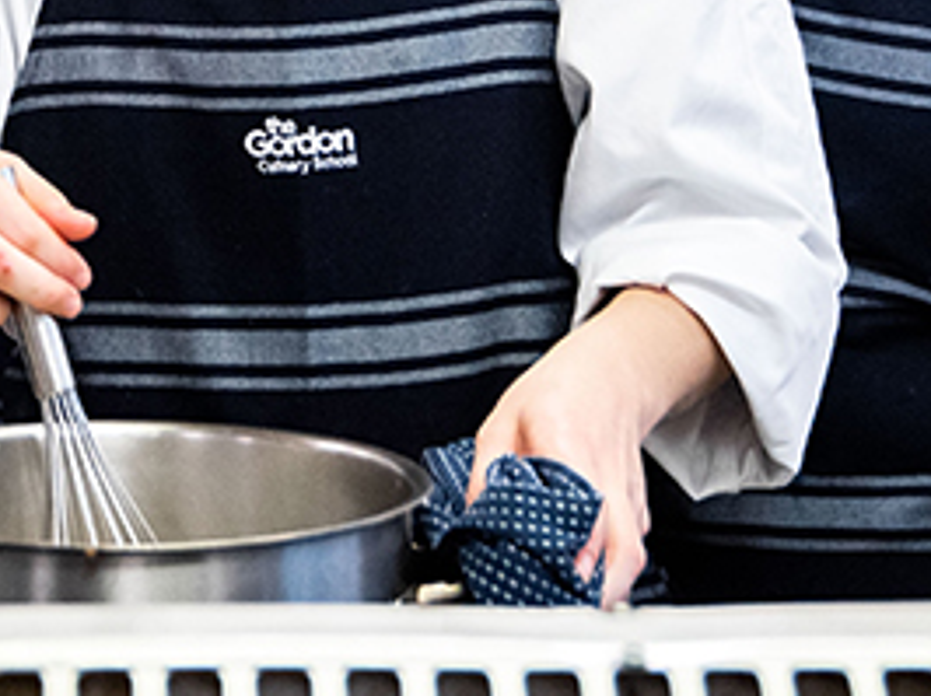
1. Which of the two, the saucepan near (183, 491) or the navy polka dot cloth near (516, 529), is further from the camera?
The saucepan.
2. What is the Euclidean distance between the saucepan near (183, 491) and the navy polka dot cloth near (516, 529)?
About 235mm.
